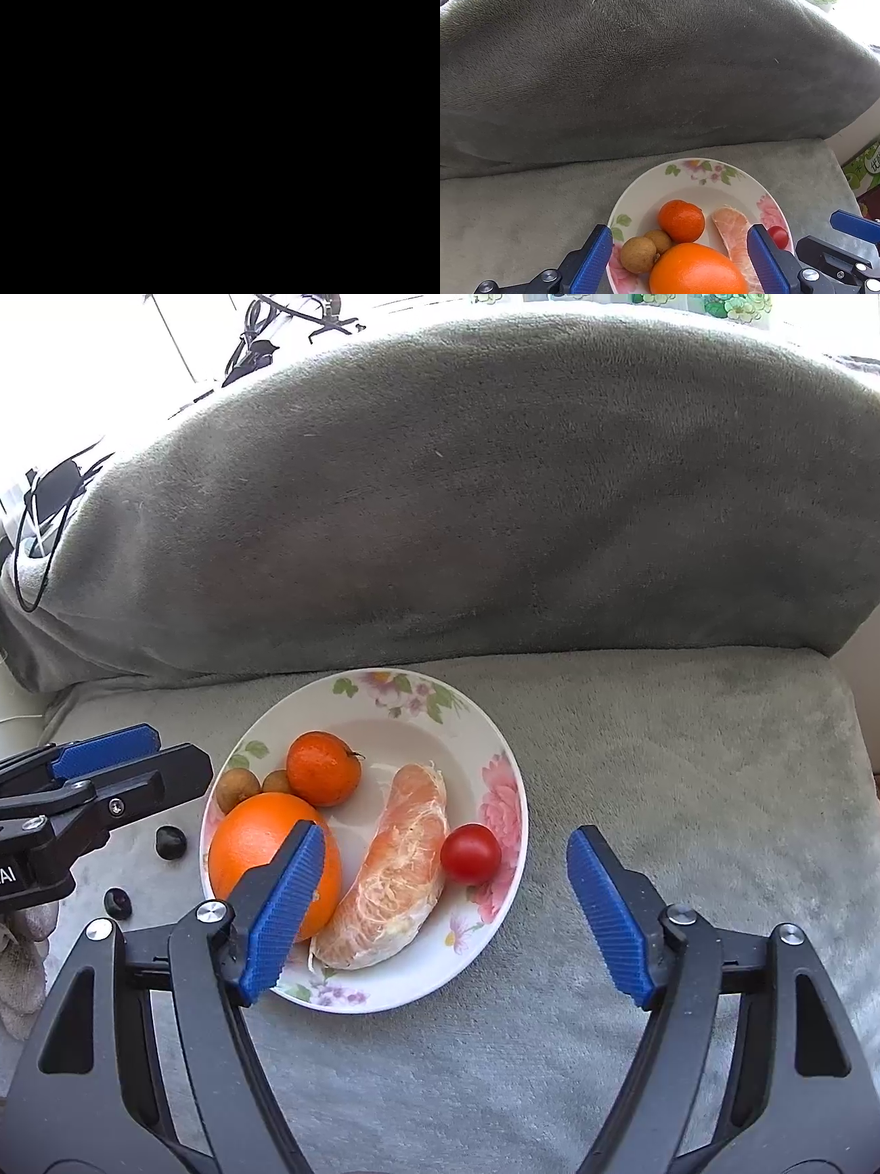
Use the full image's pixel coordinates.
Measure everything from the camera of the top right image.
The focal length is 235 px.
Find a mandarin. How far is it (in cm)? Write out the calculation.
Location: (681, 221)
Edge pixels: (665, 203), (698, 238)
Apparent size = sqrt((698 - 665)**2 + (238 - 203)**2) = 48 px
Actual size ~ 4.1 cm
Depth = focal length * actual size / apparent size = 235 * 4.1 / 48 = 20.1 cm
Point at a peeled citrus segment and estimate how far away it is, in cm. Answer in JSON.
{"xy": [732, 233], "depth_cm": 21.0}
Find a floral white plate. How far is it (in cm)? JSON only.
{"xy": [703, 176], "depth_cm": 23.5}
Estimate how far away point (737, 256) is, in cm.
19.6
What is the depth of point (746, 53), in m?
0.17
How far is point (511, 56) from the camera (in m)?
0.10
